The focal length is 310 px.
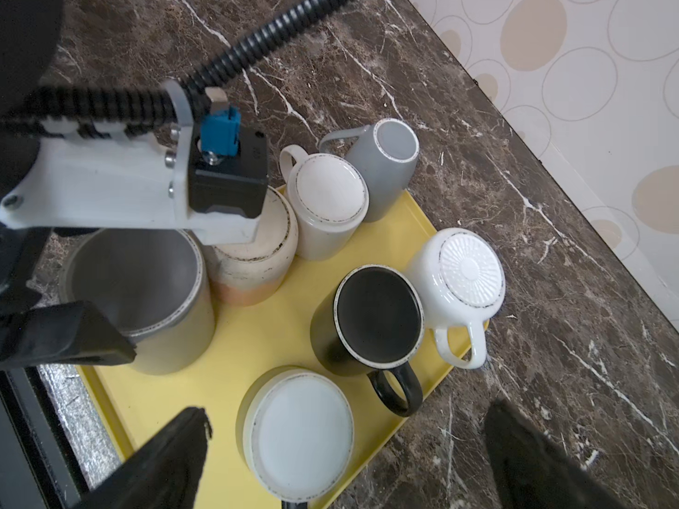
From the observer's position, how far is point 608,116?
0.477 m

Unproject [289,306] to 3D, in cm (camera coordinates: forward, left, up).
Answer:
(33.1, 5.2, -5.1)

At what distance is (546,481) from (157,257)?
8.49 inches

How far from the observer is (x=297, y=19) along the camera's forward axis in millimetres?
114

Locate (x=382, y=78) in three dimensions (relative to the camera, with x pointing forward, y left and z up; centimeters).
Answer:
(49.7, -7.0, 26.9)

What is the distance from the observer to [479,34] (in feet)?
1.853

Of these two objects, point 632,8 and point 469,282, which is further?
point 632,8

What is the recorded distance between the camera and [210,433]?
0.903 feet

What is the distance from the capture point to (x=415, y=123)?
0.486 metres

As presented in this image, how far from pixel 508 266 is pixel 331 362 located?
300mm

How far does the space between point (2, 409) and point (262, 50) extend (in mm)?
315

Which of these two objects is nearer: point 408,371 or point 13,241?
point 13,241

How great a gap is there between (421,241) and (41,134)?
0.363 meters

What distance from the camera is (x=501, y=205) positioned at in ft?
1.569

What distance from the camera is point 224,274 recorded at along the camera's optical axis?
0.791ft

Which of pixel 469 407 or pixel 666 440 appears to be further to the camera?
pixel 666 440

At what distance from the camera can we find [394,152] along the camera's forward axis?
311mm

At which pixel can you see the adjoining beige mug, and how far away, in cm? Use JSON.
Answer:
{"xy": [253, 276], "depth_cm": 24.5}
